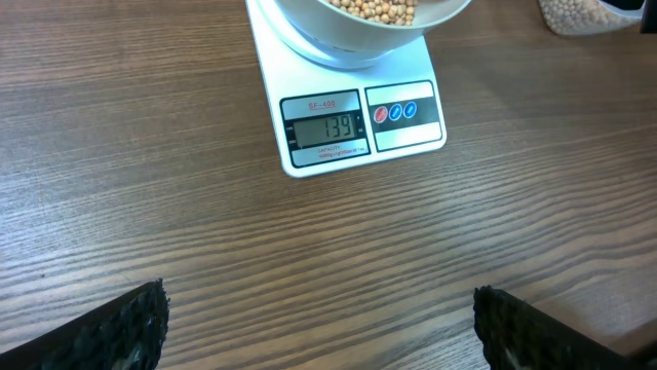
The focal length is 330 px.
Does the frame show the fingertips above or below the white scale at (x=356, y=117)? below
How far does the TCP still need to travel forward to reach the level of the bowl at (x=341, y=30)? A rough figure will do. approximately 16 centimetres
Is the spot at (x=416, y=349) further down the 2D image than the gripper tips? yes
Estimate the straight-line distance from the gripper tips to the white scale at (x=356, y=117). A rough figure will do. approximately 20 centimetres
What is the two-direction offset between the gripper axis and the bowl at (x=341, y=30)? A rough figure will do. 1 centimetre right / 7 centimetres up
